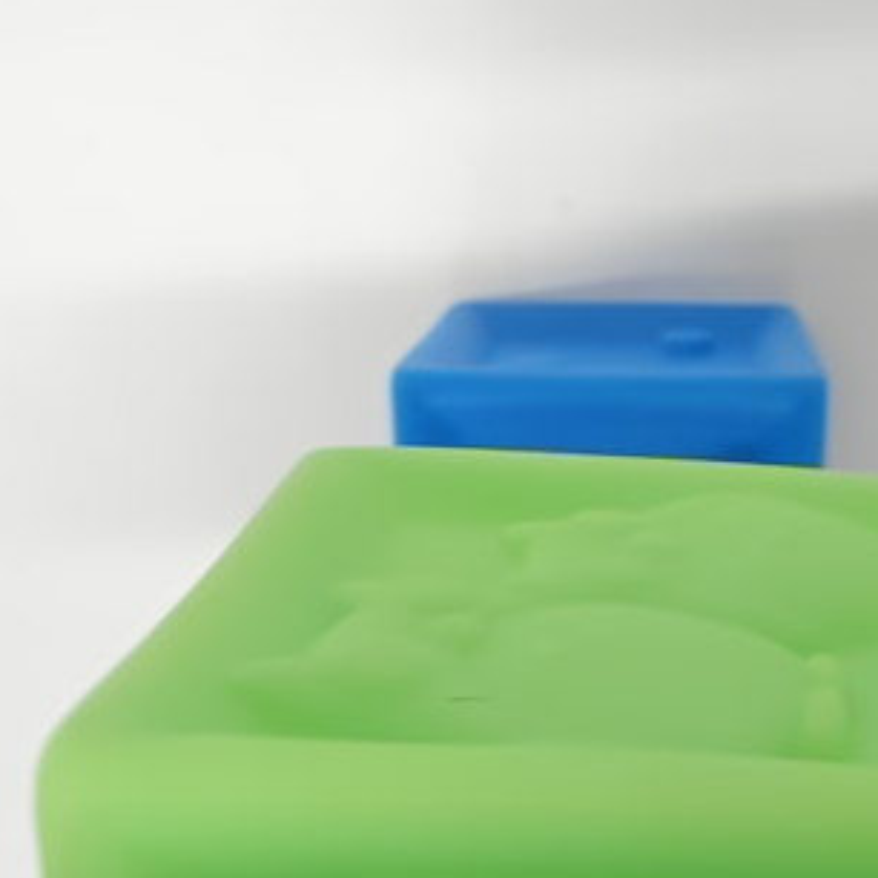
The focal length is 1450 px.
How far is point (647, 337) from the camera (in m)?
0.211
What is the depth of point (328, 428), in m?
0.231
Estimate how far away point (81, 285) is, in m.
0.225
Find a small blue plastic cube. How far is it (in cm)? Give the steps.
Location: (724, 383)
Edge pixels: (394, 378), (824, 385)
Span in the image = sqrt((824 - 394)^2 + (385 - 378)^2) = 430 px
Real span ≈ 5.1 cm
Depth = focal length * real span / span in the image = 1450 * 5.1 / 430 = 17.2 cm
